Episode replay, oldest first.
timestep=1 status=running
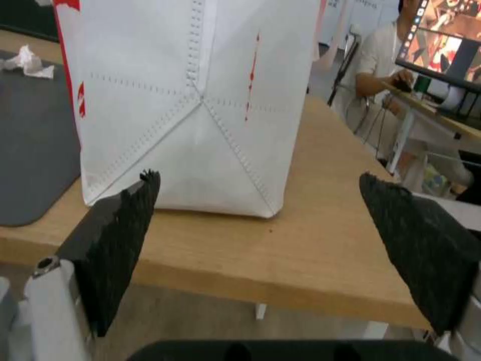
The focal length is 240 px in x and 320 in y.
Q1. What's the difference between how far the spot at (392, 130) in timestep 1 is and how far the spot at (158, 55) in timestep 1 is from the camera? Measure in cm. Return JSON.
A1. {"estimate_cm": 136.9}

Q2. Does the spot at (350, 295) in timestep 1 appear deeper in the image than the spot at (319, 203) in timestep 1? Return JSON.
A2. {"estimate": false}

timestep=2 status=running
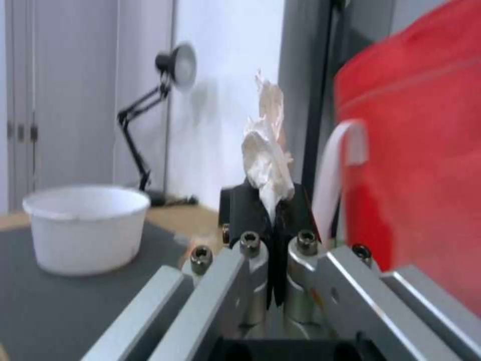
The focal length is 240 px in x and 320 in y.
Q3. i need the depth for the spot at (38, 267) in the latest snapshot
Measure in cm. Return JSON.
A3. {"estimate_cm": 47.5}

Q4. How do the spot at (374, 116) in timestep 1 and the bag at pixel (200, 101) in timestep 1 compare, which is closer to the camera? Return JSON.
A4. {"estimate": "bag at pixel (200, 101) in timestep 1"}

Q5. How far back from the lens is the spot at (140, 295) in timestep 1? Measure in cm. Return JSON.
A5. {"estimate_cm": 105.9}

